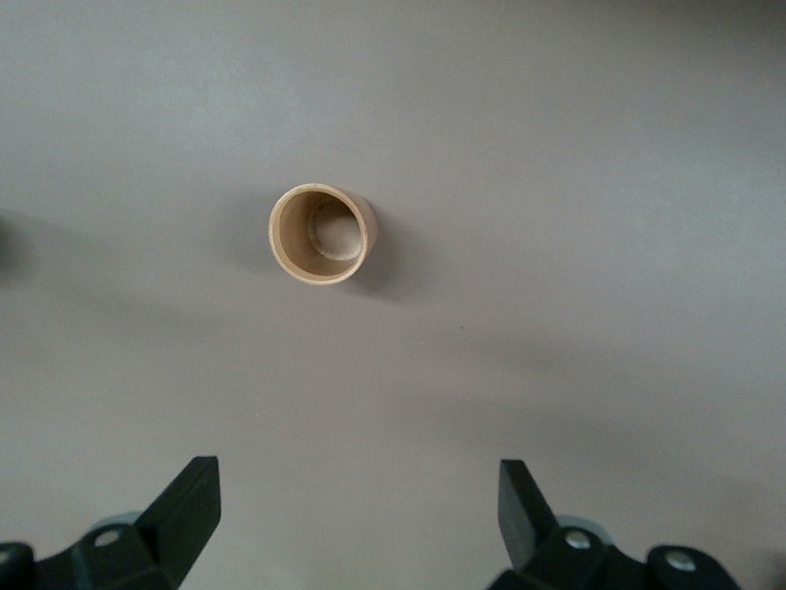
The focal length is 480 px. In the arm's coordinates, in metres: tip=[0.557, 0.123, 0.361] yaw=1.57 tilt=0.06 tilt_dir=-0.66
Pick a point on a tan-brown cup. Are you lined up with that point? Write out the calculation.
Tan-brown cup: at (323, 226)
Going straight down, the gripper lands at: (394, 298)
Gap right in the image ~ -0.073 m
Gap up in the image ~ 0.079 m
Image right, in the arm's axes = (cos(yaw), sin(yaw)) = (cos(1.57), sin(1.57)) = (0.001, 1.000)
Image up, in the arm's axes = (-sin(yaw), cos(yaw)) = (-1.000, 0.001)
Move = gap right * image right + gap up * image up = -0.073 * (0.001, 1.000) + 0.079 * (-1.000, 0.001) = (-0.079, -0.073) m
Target = tip + move = (0.557, 0.123) + (-0.079, -0.073) = (0.478, 0.050) m
Length of the move = sqrt((-0.079)**2 + (-0.073)**2) = 0.108 m
Lined up (within 0.02 m)? 0.108 >= 0.02, so no
